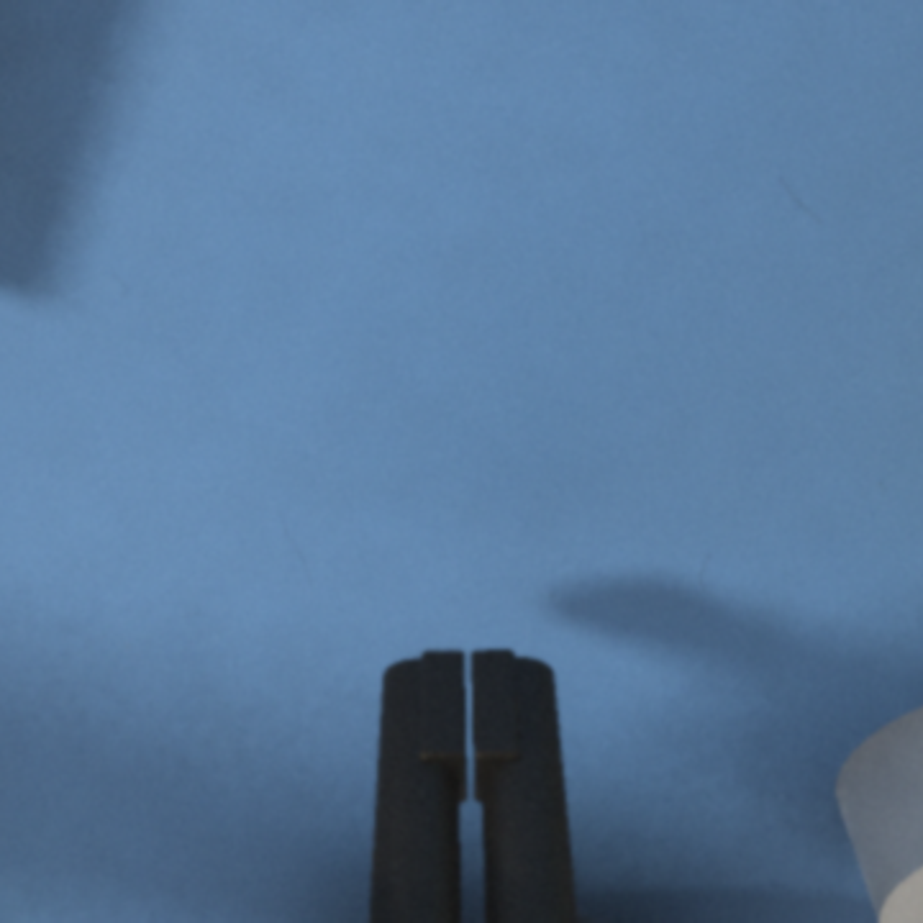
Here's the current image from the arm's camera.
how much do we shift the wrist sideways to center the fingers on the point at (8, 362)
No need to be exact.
0.06 m left

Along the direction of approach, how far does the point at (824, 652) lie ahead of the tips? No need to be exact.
roughly 0.02 m

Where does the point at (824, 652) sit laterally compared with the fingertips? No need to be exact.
0.06 m right

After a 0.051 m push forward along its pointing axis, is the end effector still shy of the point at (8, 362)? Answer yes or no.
no

